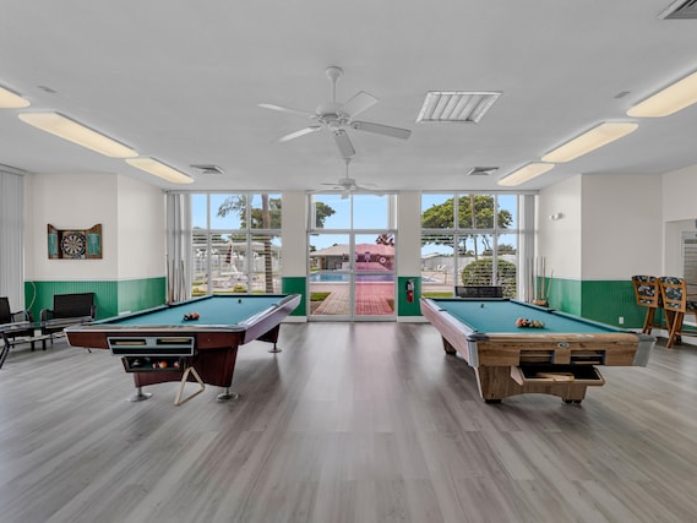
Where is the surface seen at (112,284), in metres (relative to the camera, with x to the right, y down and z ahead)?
(-4.12, 0.41, 6.74)

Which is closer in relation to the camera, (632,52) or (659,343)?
(632,52)

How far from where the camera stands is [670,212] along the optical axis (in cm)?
610

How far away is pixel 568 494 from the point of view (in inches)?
82.7

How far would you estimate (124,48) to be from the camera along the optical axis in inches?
109

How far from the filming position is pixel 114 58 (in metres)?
2.91

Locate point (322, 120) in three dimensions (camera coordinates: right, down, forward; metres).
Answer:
(-0.19, -1.09, 2.91)

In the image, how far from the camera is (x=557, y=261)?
23.7 ft

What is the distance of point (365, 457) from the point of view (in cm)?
255

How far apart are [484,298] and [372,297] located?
9.74 feet

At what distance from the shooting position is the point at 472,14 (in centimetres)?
230

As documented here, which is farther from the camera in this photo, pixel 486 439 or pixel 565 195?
pixel 565 195

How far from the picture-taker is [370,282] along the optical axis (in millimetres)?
8391

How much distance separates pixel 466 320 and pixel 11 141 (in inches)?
235

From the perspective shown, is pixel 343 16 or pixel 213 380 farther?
pixel 213 380

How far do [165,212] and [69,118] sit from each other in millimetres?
4289

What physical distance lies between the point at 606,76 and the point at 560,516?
128 inches

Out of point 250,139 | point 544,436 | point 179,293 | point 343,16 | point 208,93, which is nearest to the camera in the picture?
point 343,16

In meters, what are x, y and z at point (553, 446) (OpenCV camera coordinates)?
(1.49, 1.34, 2.64)

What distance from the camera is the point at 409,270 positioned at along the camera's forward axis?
8117 mm

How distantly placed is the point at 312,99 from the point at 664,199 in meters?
6.43

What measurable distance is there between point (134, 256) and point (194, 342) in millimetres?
4919

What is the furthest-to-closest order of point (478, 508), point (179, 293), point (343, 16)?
point (179, 293), point (343, 16), point (478, 508)
